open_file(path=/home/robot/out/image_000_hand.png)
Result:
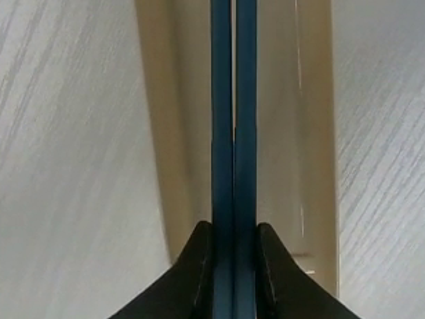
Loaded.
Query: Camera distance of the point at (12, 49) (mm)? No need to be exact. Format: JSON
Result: {"result_mm": 157}
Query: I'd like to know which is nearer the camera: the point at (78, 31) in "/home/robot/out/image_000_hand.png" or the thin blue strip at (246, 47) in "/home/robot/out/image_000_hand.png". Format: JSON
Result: {"result": "thin blue strip at (246, 47) in \"/home/robot/out/image_000_hand.png\""}
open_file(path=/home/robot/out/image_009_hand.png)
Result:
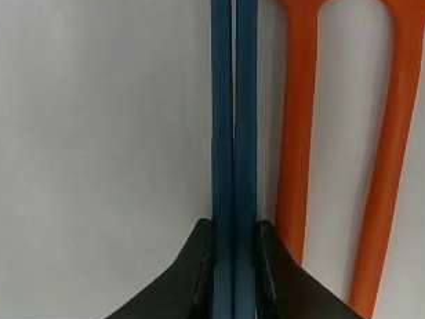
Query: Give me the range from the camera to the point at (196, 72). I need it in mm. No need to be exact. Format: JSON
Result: {"result_mm": 139}
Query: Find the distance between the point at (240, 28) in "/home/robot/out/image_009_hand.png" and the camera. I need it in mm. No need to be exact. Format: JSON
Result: {"result_mm": 131}
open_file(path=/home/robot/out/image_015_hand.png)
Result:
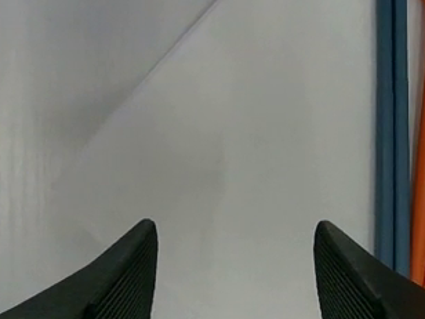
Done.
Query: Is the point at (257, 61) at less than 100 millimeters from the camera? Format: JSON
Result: {"result": false}
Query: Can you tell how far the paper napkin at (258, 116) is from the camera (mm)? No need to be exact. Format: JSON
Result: {"result_mm": 203}
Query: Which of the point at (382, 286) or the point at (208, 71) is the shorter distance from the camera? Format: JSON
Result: {"result": "point at (382, 286)"}
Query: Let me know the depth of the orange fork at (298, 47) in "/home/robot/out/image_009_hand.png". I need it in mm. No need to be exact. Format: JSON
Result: {"result_mm": 133}
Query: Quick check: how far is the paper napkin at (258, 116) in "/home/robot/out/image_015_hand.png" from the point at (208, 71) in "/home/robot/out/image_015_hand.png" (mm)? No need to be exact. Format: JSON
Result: {"result_mm": 25}
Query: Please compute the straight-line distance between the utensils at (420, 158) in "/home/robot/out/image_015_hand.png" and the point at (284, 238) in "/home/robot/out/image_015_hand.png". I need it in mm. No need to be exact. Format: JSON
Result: {"result_mm": 61}
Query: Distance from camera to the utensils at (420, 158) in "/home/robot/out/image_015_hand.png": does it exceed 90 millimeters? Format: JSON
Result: {"result": true}
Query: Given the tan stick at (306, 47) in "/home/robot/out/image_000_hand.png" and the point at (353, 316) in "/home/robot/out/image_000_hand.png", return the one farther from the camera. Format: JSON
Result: {"result": "tan stick at (306, 47) in \"/home/robot/out/image_000_hand.png\""}
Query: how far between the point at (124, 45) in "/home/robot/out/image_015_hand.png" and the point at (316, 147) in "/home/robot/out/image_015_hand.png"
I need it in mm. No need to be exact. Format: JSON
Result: {"result_mm": 80}
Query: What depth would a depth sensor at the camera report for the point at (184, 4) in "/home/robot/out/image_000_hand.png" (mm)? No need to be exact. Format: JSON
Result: {"result_mm": 151}
